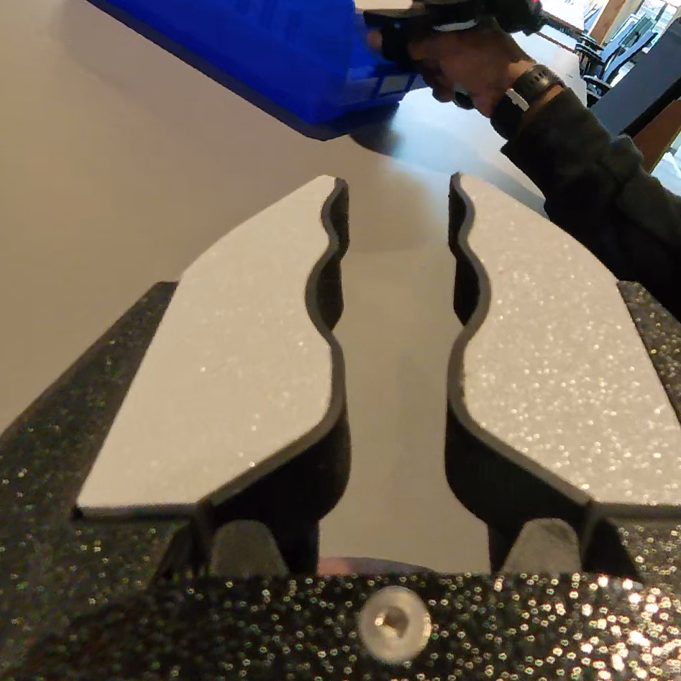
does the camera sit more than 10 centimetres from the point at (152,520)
no
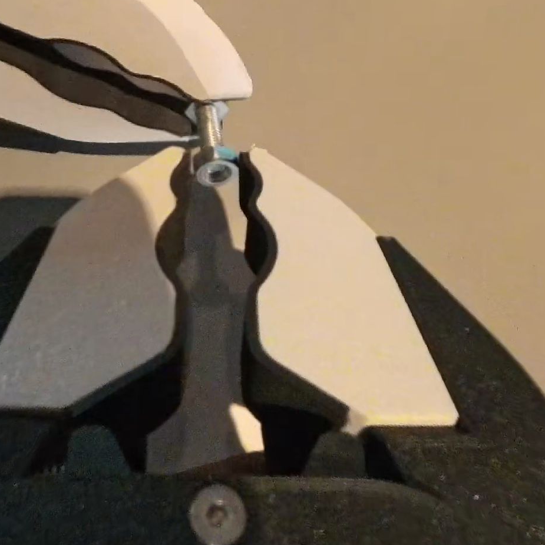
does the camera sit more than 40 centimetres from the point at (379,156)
no
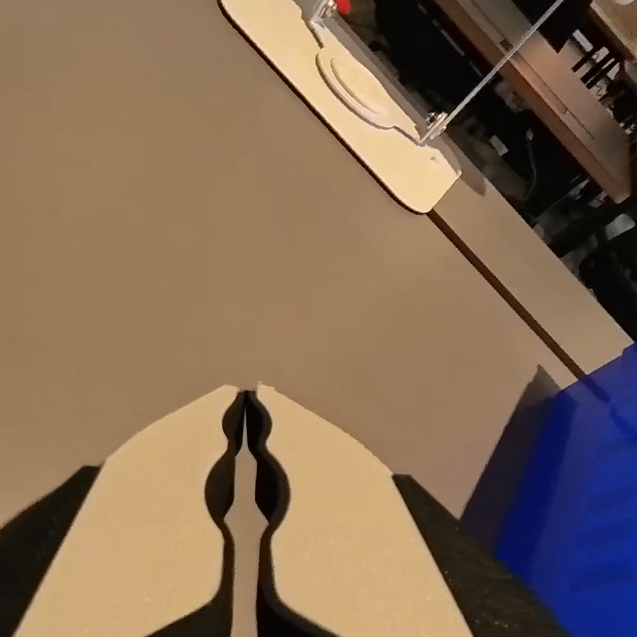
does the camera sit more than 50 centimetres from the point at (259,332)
no
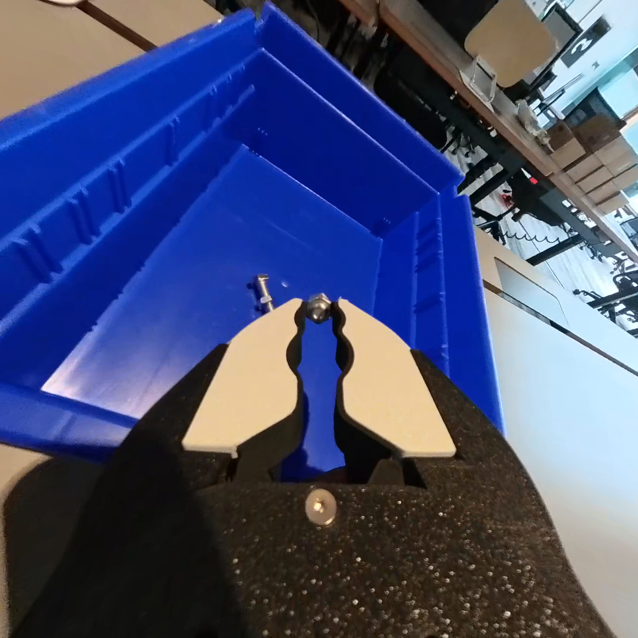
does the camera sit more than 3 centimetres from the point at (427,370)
yes
